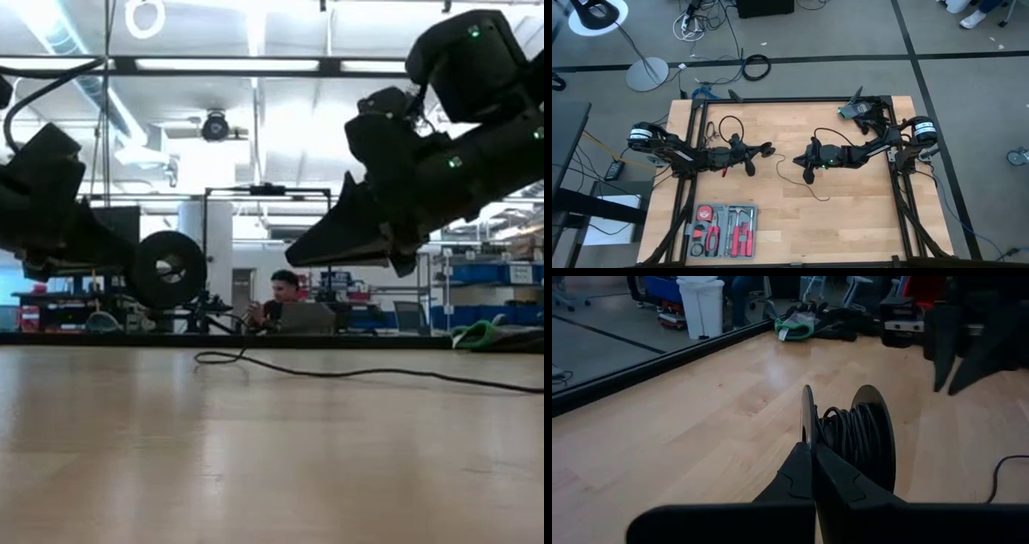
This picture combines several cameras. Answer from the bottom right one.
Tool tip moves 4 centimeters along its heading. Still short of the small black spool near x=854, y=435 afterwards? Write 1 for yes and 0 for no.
0

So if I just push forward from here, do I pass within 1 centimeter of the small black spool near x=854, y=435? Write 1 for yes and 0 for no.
0

